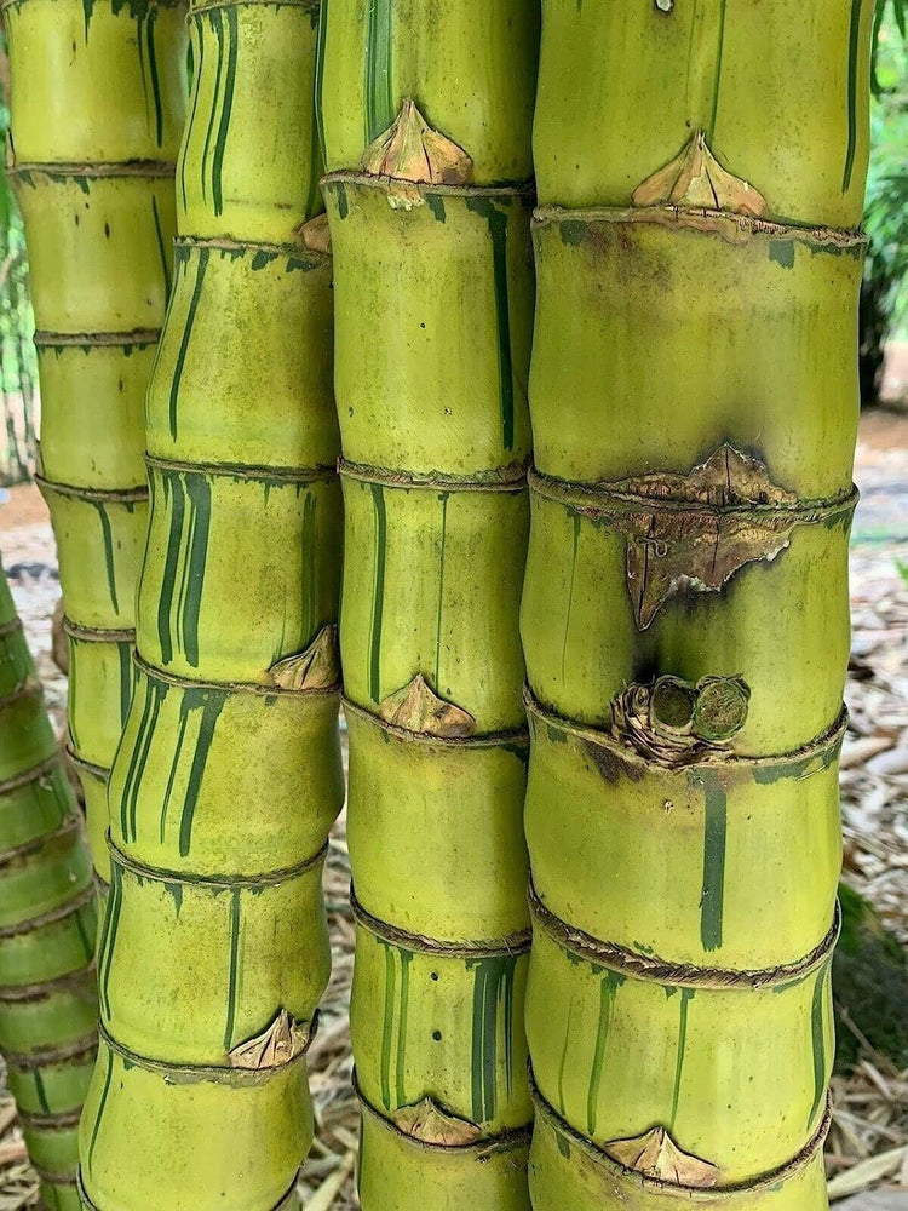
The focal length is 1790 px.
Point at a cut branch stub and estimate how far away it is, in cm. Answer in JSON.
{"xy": [679, 718], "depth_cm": 43.9}
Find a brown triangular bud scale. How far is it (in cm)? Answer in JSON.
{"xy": [700, 184], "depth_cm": 42.2}
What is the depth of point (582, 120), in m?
0.435
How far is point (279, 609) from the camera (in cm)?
56.3
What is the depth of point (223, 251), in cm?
54.5
